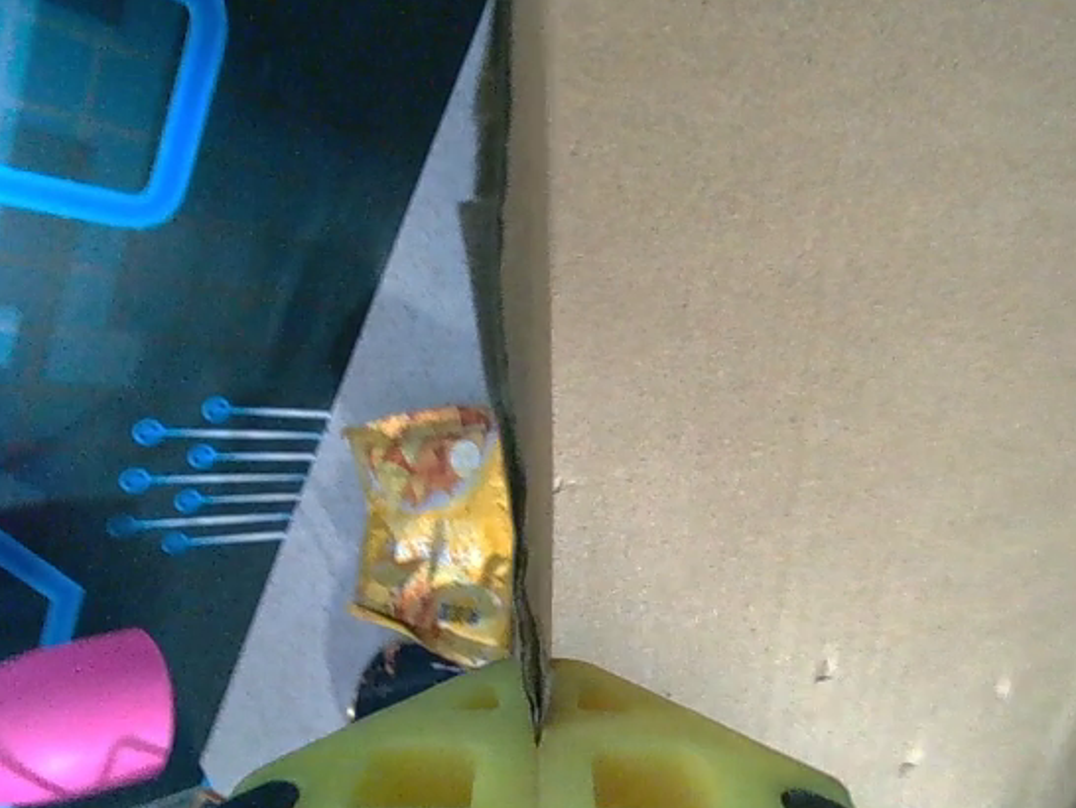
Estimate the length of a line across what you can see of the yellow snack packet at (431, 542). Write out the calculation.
True size ≈ 14.0 cm
Edges: (427, 411), (435, 651)
Size in pixels = √((435 - 427)² + (651 - 411)²) = 240 px
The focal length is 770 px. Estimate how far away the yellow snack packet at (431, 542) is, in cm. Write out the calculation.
Distance from the camera = focal length · true size / size in pixels = 770 · 14.0 / 240 = 44.9 cm
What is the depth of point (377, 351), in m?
0.524
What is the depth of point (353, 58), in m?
0.426
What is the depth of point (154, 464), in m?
0.491
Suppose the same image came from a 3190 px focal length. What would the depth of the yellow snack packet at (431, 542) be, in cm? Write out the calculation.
Distance from the camera = focal length · true size / size in pixels = 3190 · 14.0 / 240 = 186.1 cm
